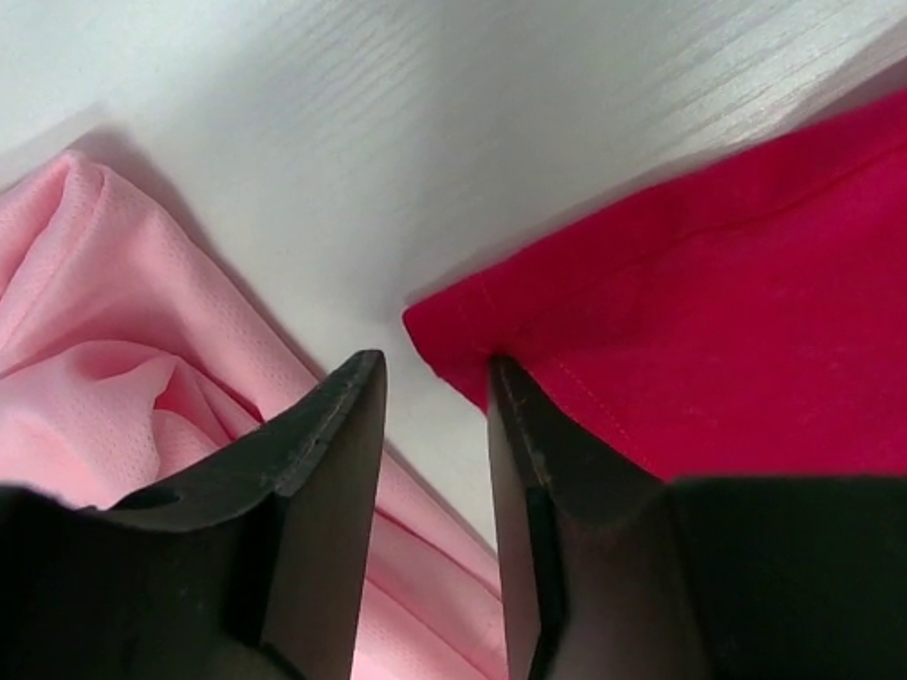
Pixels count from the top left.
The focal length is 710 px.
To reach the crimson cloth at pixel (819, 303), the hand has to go right.
